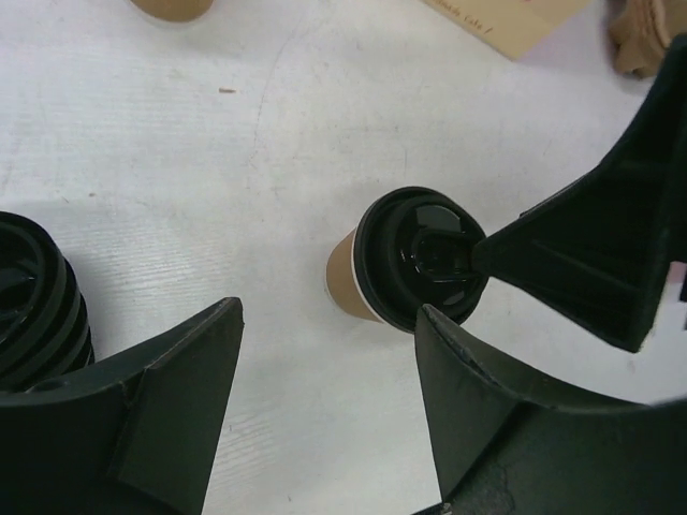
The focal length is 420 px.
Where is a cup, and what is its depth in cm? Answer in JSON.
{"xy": [402, 262], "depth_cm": 23.3}
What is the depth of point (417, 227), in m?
0.24
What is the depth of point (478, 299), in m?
0.25
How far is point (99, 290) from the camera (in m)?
0.27
